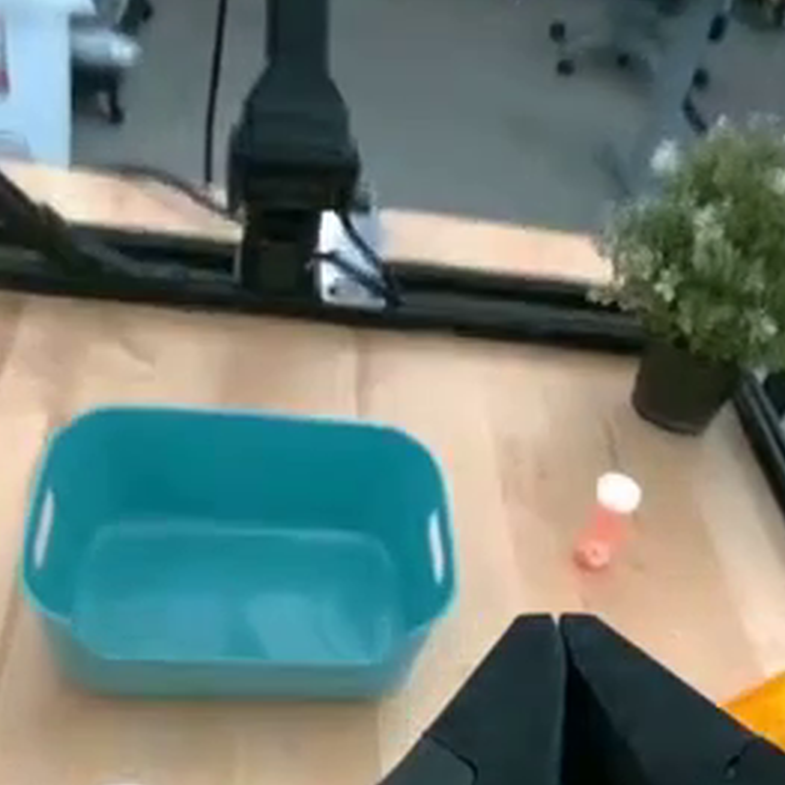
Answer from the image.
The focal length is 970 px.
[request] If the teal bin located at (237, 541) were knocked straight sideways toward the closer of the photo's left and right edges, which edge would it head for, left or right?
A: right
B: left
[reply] B
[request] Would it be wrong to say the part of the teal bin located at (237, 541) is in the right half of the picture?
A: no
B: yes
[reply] B
